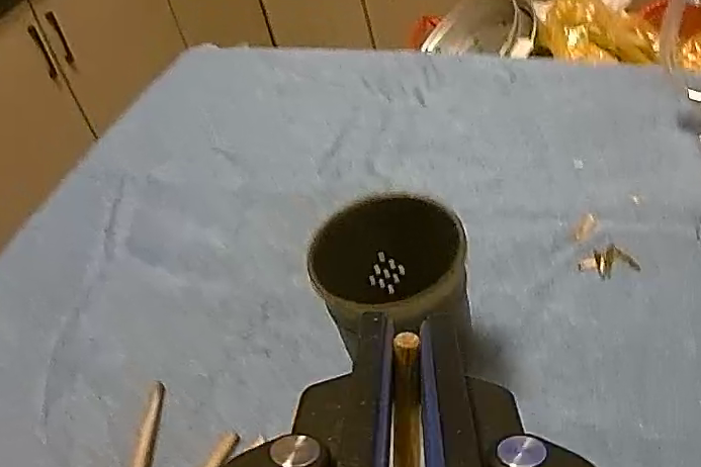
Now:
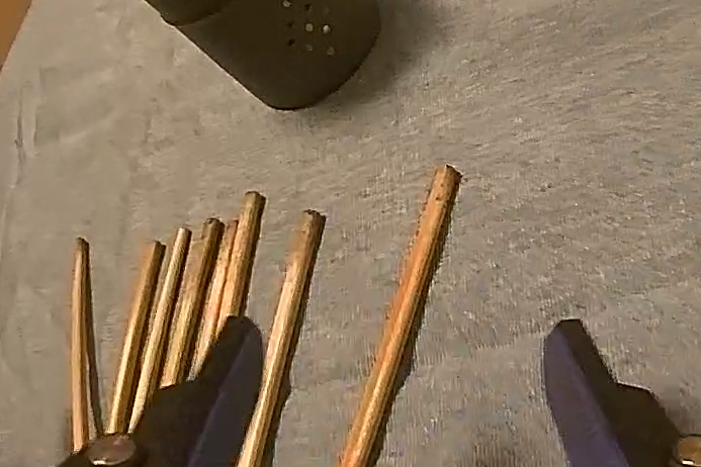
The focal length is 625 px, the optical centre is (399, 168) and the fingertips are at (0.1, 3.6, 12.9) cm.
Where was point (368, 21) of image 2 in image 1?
[459, 359]
